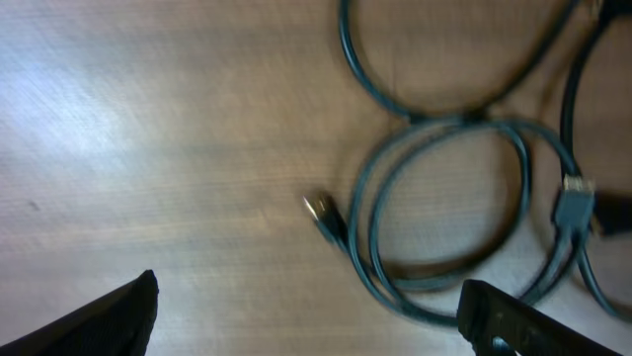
Camera-to-pixel (583, 99) range in cm? Round it.
Answer: 18 centimetres
Looking at this photo, what's the depth of pixel (37, 124) in cm? Round it.
Answer: 18 centimetres
How far is pixel (468, 273) away from pixel (429, 110) in cm? Round it.
Answer: 11 centimetres
Estimate the distance between the camera and pixel (468, 273). [cm] Round it.
Answer: 21 centimetres
Quick check: how far is pixel (37, 124) from pixel (311, 40) in cm? Round it.
Answer: 16 centimetres
Quick one: depth of pixel (138, 200) in cm? Round it.
Answer: 19 centimetres
Let me know the depth of pixel (311, 40). [cm] Round it.
Answer: 17 centimetres
